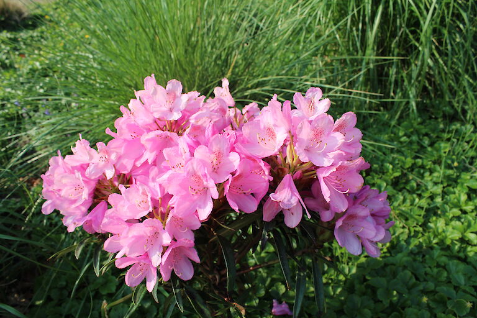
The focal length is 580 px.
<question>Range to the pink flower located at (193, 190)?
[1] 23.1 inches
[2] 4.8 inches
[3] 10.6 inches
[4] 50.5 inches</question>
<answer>[1]</answer>
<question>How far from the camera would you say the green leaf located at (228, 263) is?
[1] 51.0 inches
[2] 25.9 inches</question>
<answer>[2]</answer>
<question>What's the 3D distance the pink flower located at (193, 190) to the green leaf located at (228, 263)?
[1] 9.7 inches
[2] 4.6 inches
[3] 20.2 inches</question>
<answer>[2]</answer>
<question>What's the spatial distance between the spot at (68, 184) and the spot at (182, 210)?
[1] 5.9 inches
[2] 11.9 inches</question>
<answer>[1]</answer>
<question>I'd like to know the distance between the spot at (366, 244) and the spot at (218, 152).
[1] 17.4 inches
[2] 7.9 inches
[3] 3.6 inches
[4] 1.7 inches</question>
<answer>[2]</answer>
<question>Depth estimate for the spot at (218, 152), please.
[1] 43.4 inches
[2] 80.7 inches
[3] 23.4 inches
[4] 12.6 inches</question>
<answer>[3]</answer>
